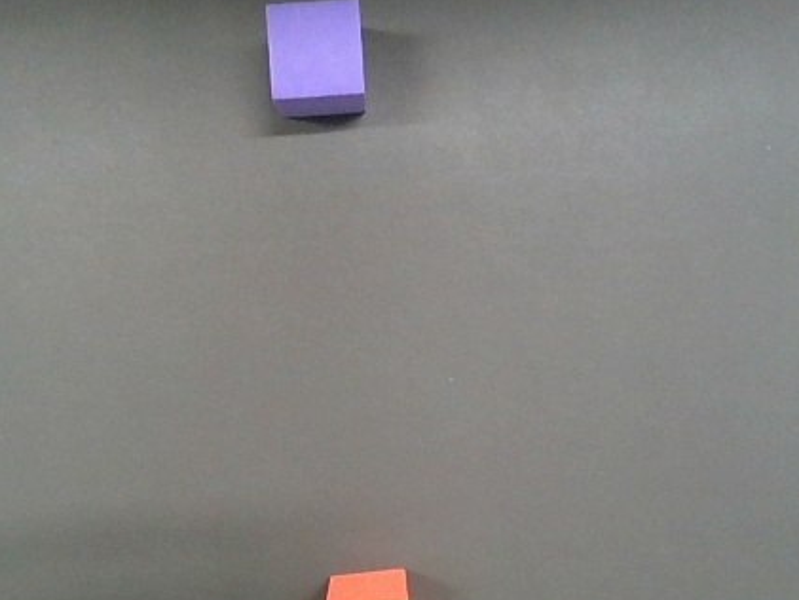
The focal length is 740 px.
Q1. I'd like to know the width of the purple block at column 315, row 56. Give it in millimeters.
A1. 60 millimeters.

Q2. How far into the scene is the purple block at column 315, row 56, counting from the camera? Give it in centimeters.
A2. 48.2 centimeters.

